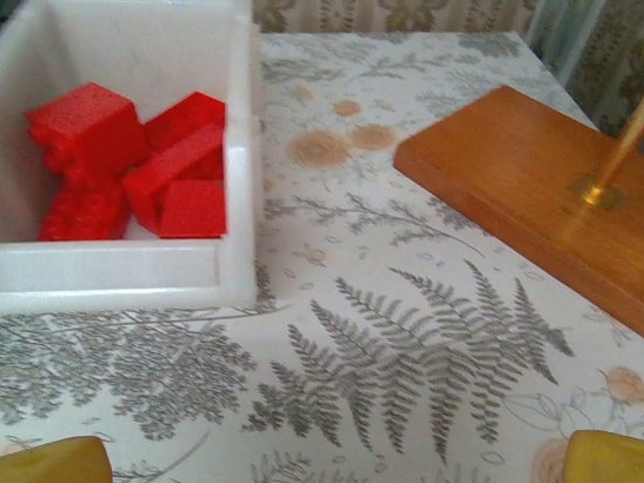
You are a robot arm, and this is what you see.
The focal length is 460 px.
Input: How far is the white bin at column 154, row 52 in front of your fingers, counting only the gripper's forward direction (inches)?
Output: 9.3 in or so.
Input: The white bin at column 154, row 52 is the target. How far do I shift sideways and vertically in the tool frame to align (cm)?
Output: It's 10.5 cm to the left and 8.1 cm up in the gripper's frame.
